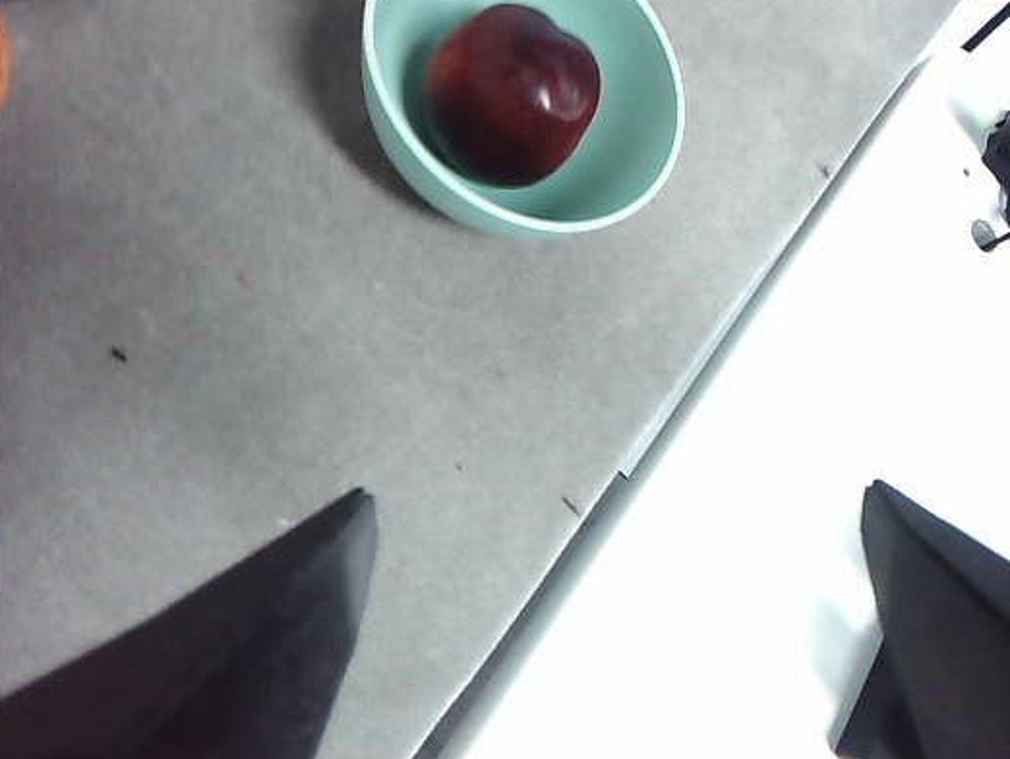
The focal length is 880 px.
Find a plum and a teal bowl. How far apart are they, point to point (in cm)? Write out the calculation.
Plum: at (511, 91), depth ≈ 29.8 cm
Teal bowl: at (635, 161), depth ≈ 34.0 cm
Difference across the image ≈ 4.6 cm
Depth difference = 34.0 − 29.8 = 4.2 cm
Straight-line distance = √(difference across the image² + depth difference²) = √(4.6² + 4.2²) = 6.2 cm
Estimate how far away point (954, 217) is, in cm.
48.0
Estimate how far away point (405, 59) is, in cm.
33.2
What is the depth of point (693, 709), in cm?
33.0
